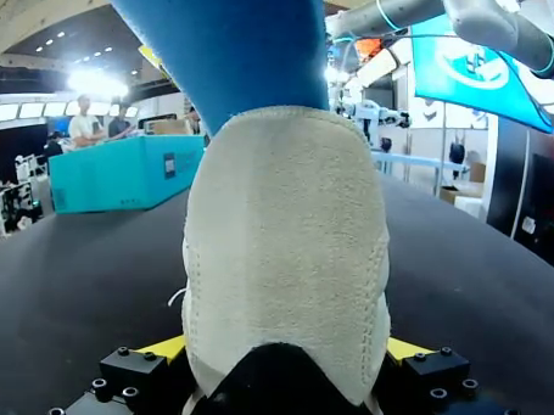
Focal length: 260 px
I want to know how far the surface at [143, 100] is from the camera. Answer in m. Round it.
5.43
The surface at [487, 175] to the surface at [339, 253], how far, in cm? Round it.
210
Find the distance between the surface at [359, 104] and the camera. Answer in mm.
2759
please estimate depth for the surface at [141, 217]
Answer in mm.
401
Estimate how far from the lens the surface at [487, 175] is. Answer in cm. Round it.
145
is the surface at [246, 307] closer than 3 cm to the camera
No
